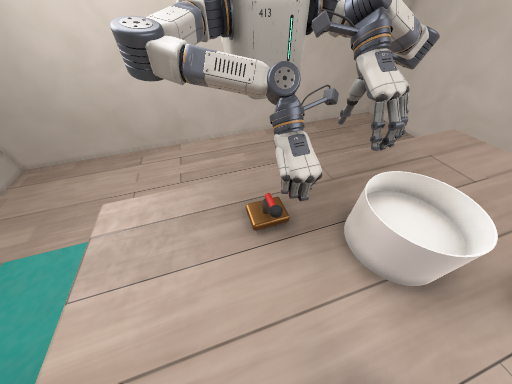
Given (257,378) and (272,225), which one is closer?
(257,378)

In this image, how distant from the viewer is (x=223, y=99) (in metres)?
2.057

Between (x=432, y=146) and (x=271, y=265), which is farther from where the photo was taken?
(x=432, y=146)

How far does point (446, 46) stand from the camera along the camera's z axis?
5.888 feet

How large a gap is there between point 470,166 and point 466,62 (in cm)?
197.2

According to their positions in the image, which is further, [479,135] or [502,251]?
[479,135]

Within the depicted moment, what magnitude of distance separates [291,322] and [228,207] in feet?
0.992

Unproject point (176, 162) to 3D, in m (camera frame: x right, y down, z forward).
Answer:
(-0.866, -0.321, 1.985)

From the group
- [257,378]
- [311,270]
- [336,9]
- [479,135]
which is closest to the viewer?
[257,378]

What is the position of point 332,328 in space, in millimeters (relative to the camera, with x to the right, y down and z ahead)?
(134, 238, 318)

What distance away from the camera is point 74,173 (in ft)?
6.200

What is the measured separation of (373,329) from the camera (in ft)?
1.037

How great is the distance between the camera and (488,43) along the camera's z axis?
1543mm

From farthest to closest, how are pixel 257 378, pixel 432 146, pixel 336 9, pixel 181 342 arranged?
pixel 432 146 → pixel 336 9 → pixel 181 342 → pixel 257 378

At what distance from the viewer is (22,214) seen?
1.521m

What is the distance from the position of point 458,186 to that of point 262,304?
67.6 cm

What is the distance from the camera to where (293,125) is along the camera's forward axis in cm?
32.3

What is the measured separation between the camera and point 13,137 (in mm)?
1735

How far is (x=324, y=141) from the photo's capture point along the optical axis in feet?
7.287

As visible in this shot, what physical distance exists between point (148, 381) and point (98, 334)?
4.96 inches

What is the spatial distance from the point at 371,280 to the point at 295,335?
0.622 ft

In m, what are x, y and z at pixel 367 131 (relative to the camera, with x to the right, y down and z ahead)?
(1.449, -0.786, 2.370)

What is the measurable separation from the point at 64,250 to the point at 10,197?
41.45 inches
